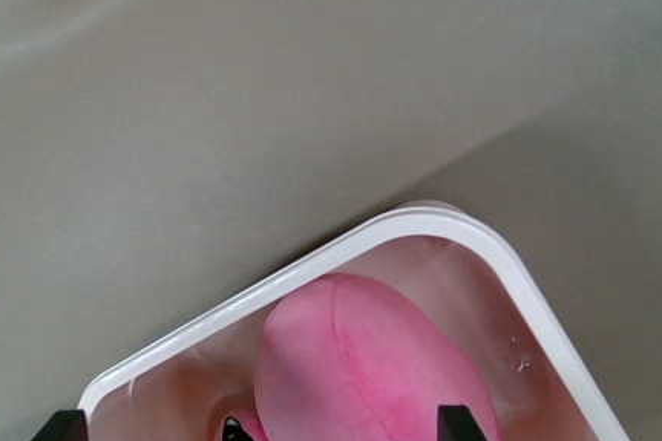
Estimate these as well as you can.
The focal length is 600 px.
aligned with the toy within 5 centimetres?
Answer:
No
What's the remaining forward stroke to the toy in centimetres? No need to be exact.
Answer:
19 centimetres
